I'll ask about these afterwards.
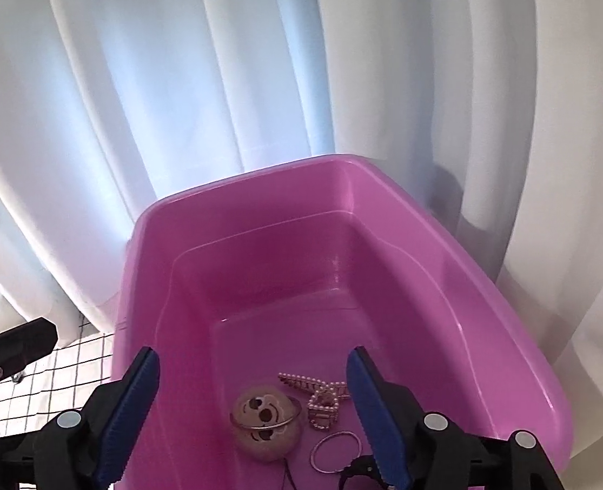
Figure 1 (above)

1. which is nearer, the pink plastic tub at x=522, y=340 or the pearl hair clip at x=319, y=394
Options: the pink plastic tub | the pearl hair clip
the pink plastic tub
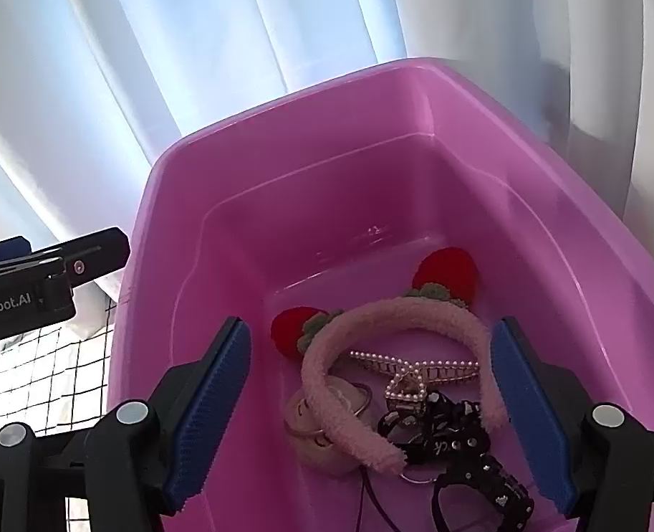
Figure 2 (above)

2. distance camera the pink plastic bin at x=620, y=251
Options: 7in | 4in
7in
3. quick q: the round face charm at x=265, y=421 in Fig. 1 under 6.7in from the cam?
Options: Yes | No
No
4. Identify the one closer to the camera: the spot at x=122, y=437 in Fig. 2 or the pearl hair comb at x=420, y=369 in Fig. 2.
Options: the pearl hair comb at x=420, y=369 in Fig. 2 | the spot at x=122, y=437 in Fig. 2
the spot at x=122, y=437 in Fig. 2
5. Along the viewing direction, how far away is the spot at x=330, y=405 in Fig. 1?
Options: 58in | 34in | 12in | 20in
12in
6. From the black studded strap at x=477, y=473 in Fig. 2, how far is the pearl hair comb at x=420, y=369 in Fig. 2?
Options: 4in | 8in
4in
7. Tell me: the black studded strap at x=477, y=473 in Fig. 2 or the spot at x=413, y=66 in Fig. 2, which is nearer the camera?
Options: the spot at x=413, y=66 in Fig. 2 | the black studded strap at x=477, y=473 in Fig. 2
the black studded strap at x=477, y=473 in Fig. 2
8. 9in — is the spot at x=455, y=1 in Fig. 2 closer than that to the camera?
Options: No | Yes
No
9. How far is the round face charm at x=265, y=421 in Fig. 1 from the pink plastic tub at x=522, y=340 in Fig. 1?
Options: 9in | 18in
9in
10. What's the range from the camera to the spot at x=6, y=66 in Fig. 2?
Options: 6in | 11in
11in
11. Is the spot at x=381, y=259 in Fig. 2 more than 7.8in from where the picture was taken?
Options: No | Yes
Yes
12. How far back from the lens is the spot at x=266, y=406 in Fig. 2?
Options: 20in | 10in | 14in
14in
